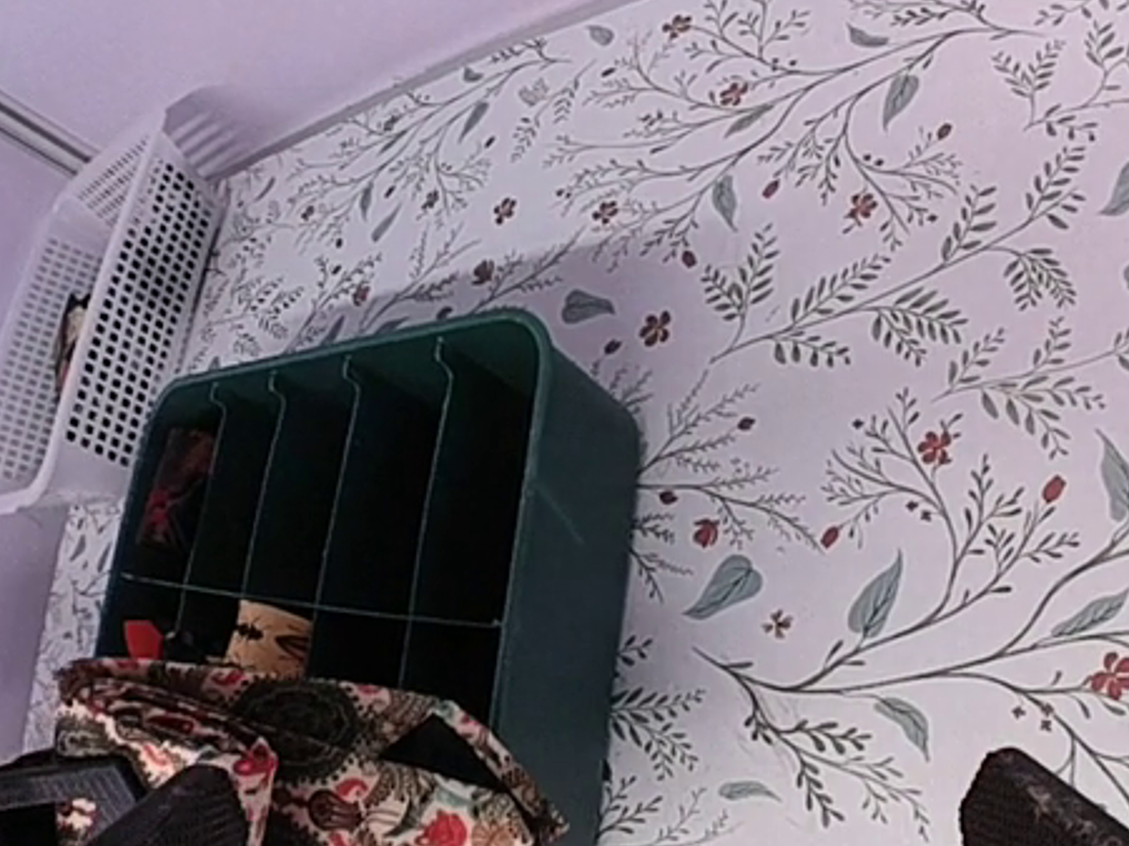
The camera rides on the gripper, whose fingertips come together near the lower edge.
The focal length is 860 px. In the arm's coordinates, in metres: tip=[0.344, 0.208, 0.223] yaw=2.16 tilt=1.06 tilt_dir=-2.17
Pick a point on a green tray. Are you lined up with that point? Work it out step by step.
Green tray: pixel (470, 510)
Spot straight below the gripper: (952, 776)
Error right in the image ≈ -0.173 m
Error up in the image ≈ 0.122 m
Image right, in the arm's axes = (cos(yaw), sin(yaw)) = (cos(2.16), sin(2.16)) = (-0.556, 0.831)
Image up, in the arm's axes = (-sin(yaw), cos(yaw)) = (-0.831, -0.556)
Move = error right × image right + error up × image up = -0.173 × (-0.556, 0.831) + 0.122 × (-0.831, -0.556) = (-0.005, -0.212) m
Goal = tip + move = (0.344, 0.208) + (-0.005, -0.212) = (0.339, -0.004) m
Length of the move = √((-0.005)² + (-0.212)²) = 0.212 m
Lined up (within 0.02 m)? 0.212 ≥ 0.02, so no
